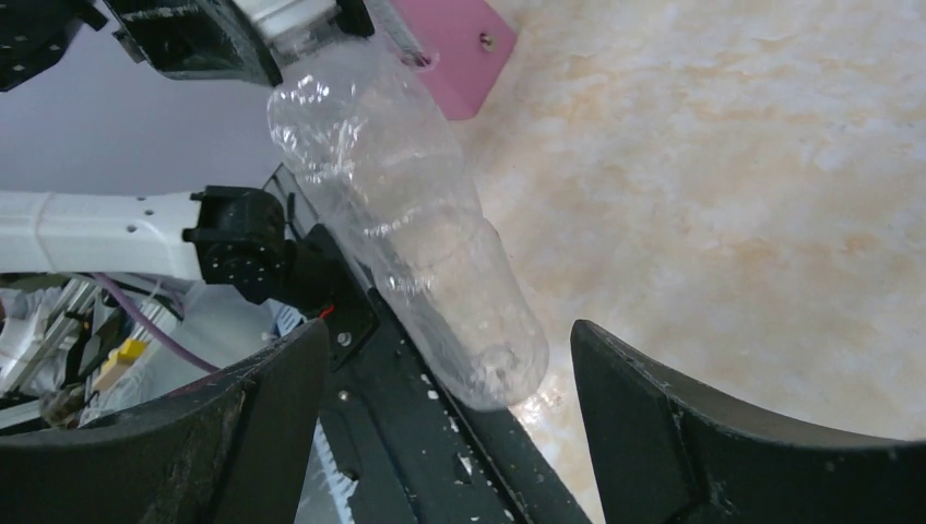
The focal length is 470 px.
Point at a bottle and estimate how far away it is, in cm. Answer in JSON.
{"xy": [361, 135], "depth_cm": 16.3}
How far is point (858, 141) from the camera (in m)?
0.26
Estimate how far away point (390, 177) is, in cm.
17.2
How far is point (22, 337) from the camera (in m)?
1.08
